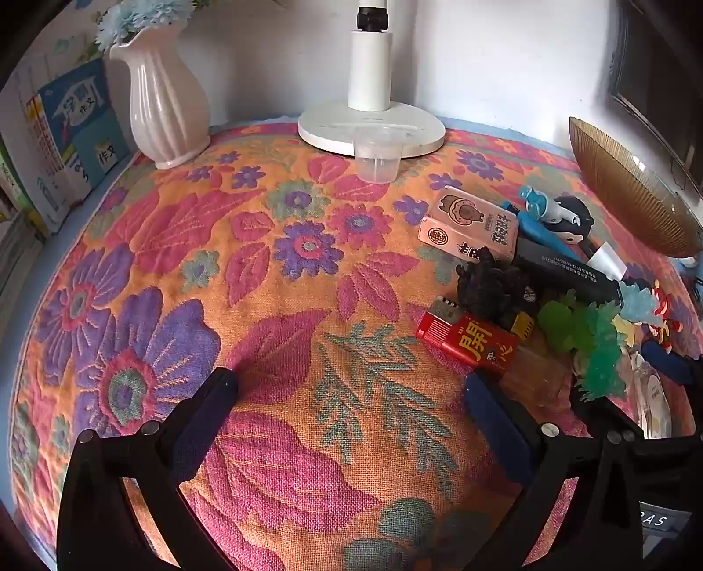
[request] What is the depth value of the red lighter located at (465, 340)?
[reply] 4.2 inches
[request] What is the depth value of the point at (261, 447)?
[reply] 3.5 inches
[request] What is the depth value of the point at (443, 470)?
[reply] 3.3 inches
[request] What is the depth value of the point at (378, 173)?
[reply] 7.3 inches
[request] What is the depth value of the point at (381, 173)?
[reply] 7.3 inches
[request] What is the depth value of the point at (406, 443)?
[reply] 3.6 inches
